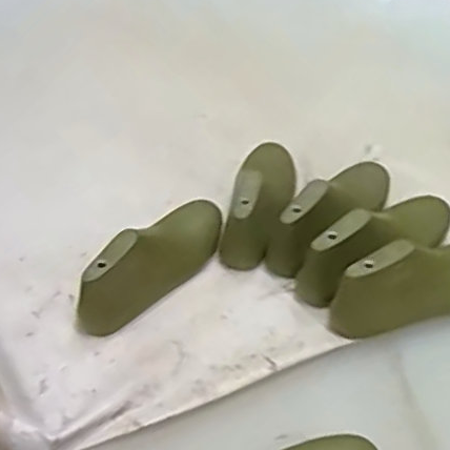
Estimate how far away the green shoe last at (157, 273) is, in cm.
82.3
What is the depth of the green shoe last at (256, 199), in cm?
91.9
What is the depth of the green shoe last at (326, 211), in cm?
88.9
